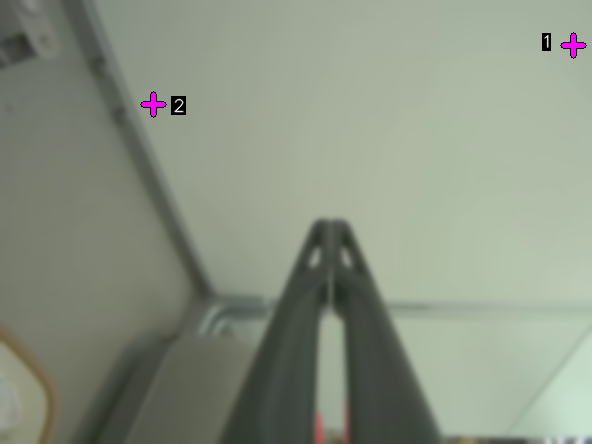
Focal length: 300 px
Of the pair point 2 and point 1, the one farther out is point 2.
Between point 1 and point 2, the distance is 72.6 centimeters.
